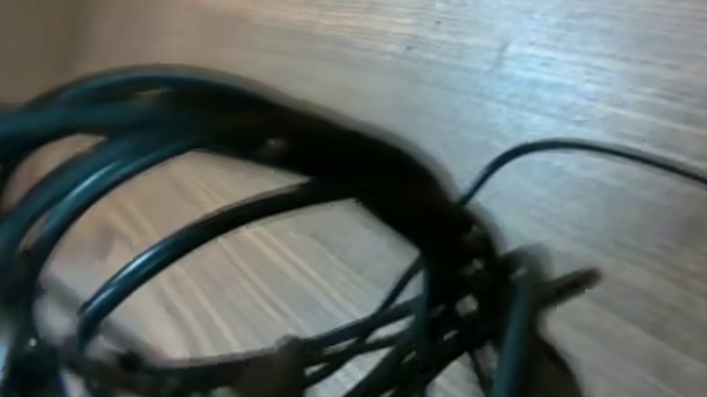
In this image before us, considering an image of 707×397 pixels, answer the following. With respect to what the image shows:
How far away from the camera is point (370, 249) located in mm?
312

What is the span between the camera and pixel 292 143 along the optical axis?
9.3 cm

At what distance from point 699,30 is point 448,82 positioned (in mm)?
118

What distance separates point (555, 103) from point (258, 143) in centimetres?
17.8

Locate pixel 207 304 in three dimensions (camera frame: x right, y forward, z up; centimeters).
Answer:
(-10.4, 43.6, -7.6)

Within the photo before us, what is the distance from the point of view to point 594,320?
214mm

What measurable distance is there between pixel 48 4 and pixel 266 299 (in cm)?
59.8

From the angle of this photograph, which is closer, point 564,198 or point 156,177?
point 564,198

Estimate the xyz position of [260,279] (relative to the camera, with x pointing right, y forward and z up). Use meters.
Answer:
(-0.059, 0.387, -0.052)

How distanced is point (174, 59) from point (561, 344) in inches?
17.14

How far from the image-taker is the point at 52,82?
797 millimetres

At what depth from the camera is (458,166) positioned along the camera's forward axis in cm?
27.1

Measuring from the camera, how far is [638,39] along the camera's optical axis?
209 mm

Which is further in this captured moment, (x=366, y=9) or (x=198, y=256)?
(x=198, y=256)

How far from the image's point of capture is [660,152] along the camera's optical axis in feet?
0.656

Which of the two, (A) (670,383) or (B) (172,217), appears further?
(B) (172,217)

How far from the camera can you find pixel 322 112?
356 millimetres

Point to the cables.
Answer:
(292, 156)
